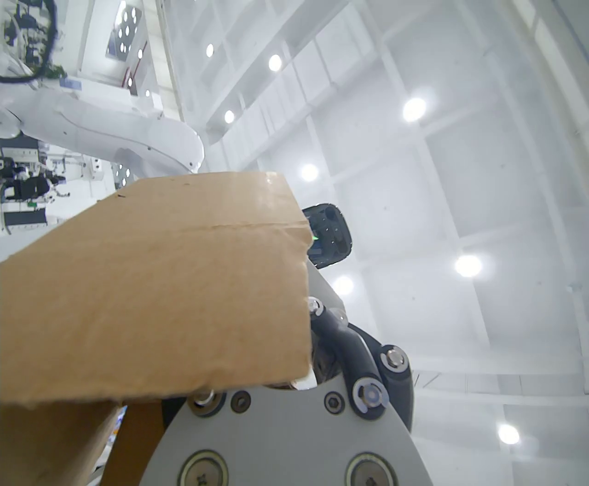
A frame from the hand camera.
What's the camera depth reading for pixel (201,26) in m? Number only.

5.7

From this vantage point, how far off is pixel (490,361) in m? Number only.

3.7

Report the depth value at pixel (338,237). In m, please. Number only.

0.5

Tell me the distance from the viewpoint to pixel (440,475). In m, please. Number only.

3.1

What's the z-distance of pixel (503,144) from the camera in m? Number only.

3.1

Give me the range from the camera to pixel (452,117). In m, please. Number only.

3.4

